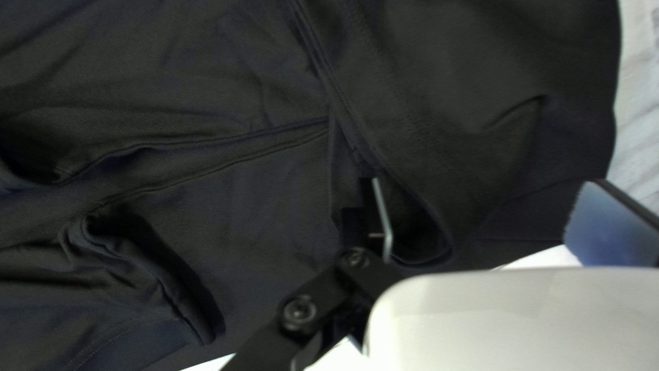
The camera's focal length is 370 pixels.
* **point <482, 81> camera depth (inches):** 7.4
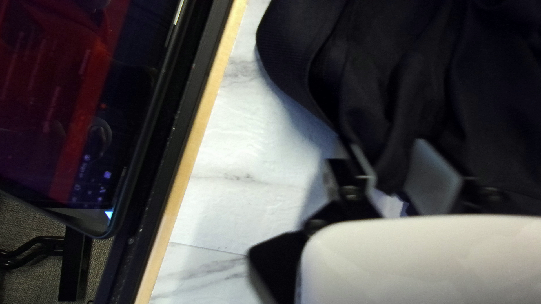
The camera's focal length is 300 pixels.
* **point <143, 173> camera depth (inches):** 6.6
